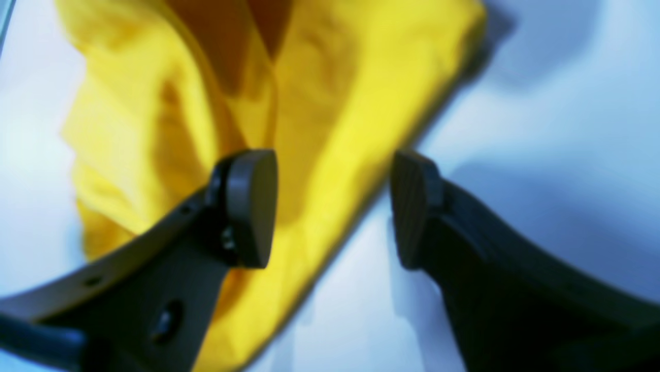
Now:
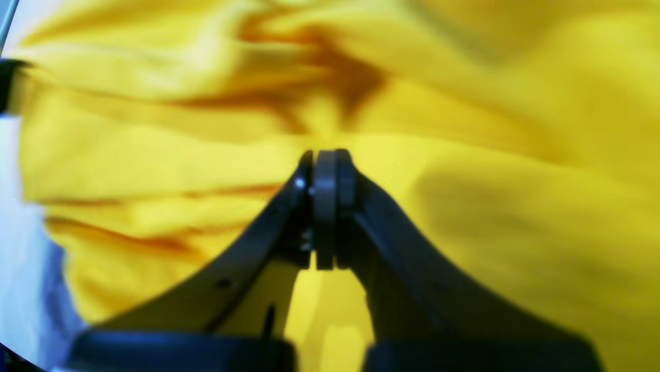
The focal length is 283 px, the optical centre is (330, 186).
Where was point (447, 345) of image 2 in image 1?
on the gripper
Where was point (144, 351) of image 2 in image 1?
on the gripper
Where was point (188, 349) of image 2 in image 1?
on the gripper
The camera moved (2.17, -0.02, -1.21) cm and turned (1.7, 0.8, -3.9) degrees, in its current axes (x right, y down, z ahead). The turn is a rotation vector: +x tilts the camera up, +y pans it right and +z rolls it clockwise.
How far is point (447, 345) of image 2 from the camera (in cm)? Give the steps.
Match in image 1: it moves with the camera, so can't triangulate
Depth by eye ~ 3.9 cm
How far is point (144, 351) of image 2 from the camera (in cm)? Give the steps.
Match in image 1: it moves with the camera, so can't triangulate
Depth by eye ~ 3.8 cm
